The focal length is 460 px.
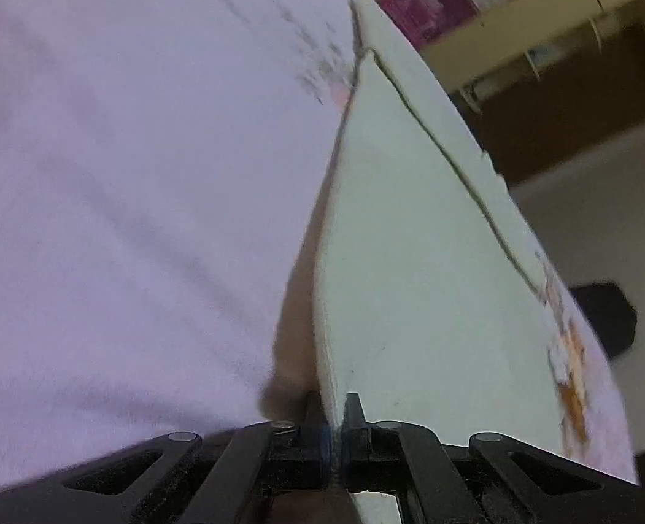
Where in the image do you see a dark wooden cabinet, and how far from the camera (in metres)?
(572, 115), 3.066 metres

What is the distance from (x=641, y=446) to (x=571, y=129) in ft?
7.885

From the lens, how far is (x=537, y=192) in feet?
11.530

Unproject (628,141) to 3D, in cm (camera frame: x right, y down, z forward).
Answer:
(246.6, -104.1, 307.7)

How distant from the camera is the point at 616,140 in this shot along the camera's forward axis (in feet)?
10.270

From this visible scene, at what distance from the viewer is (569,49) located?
2.699 m

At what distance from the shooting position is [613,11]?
7.872 feet

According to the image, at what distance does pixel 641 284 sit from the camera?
2.434m

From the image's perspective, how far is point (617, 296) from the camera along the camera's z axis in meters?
2.358

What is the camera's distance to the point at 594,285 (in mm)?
2462

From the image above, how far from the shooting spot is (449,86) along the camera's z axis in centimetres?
262.7

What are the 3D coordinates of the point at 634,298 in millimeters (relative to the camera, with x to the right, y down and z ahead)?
(1959, 189, 2417)

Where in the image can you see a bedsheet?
(56,164)
